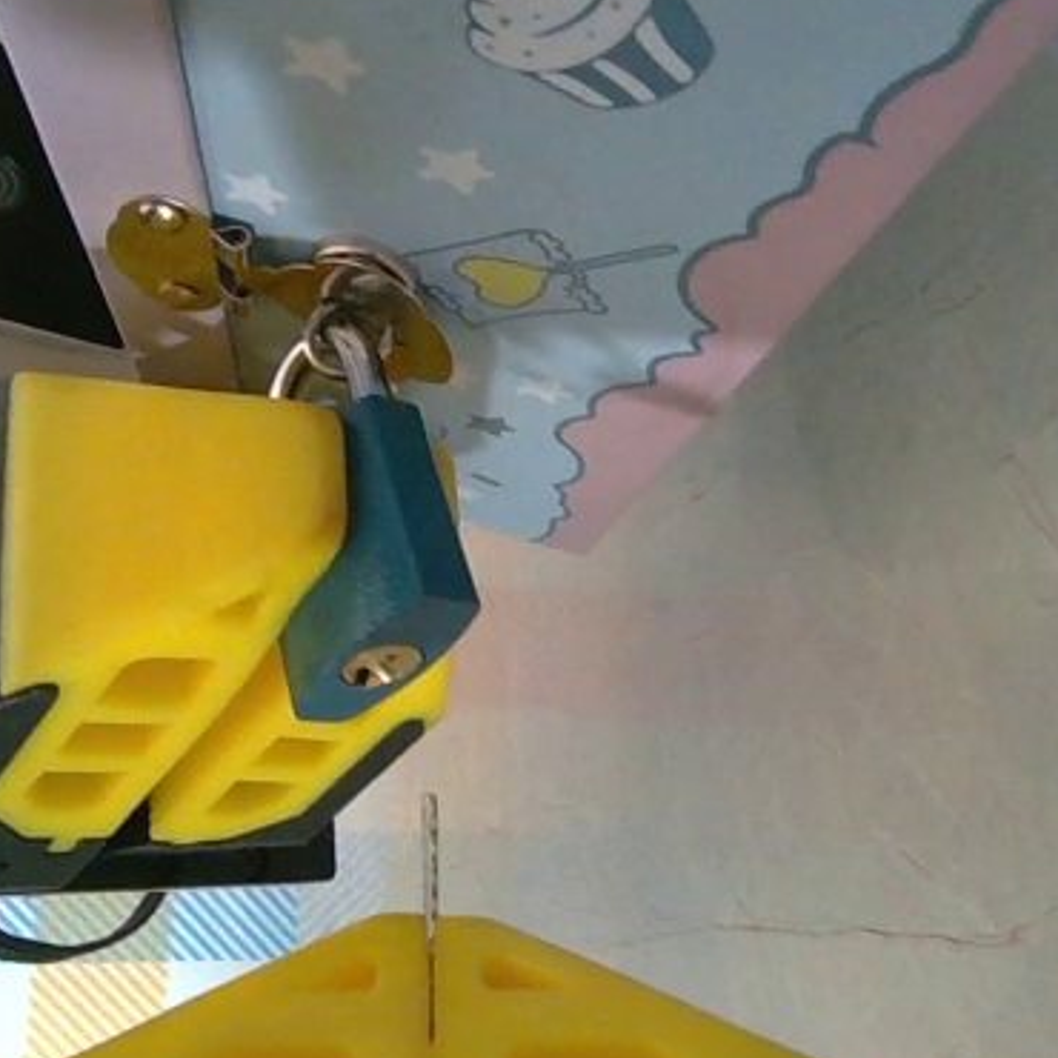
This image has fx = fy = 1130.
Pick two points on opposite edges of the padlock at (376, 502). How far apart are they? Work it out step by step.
Real size ≈ 4.3 cm
Opposite edges: (372, 275), (381, 698)
Size in the image = √((381 − 372)² + (698 − 275)²) = 423 px
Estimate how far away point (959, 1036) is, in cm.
14.3
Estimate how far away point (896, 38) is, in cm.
7.4
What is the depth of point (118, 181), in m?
0.105
